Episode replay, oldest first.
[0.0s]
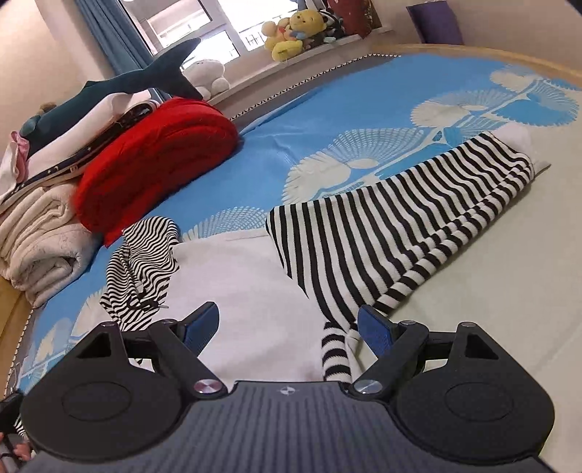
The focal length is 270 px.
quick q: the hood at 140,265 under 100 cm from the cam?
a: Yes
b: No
a: Yes
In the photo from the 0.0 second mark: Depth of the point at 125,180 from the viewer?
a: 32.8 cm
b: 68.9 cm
b: 68.9 cm
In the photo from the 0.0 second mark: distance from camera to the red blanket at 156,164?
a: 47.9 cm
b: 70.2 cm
b: 70.2 cm
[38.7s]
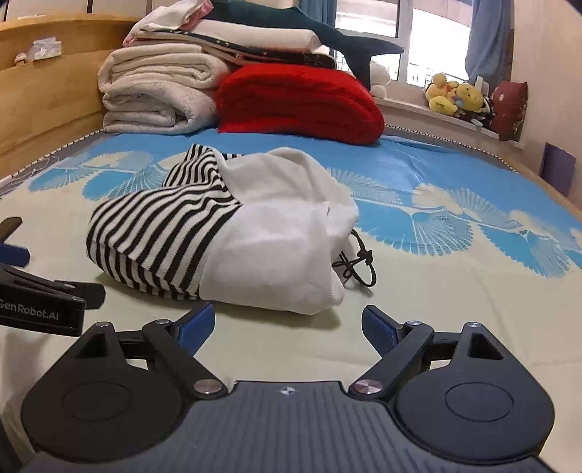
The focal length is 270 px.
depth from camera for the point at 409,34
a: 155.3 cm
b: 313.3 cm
a: 155.3 cm
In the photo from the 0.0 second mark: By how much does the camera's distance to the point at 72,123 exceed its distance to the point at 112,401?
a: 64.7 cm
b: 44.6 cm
a: 64.7 cm
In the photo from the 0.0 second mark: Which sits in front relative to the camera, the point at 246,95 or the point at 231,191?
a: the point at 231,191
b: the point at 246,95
a: the point at 231,191
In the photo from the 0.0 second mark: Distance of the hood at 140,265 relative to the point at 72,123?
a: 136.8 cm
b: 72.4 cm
b: 72.4 cm
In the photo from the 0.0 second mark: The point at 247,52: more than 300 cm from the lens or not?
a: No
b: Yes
a: No
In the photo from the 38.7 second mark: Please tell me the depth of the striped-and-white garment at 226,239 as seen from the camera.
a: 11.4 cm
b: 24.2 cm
b: 24.2 cm
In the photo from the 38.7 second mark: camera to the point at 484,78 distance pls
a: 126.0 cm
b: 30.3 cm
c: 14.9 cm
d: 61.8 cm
a: 126.0 cm
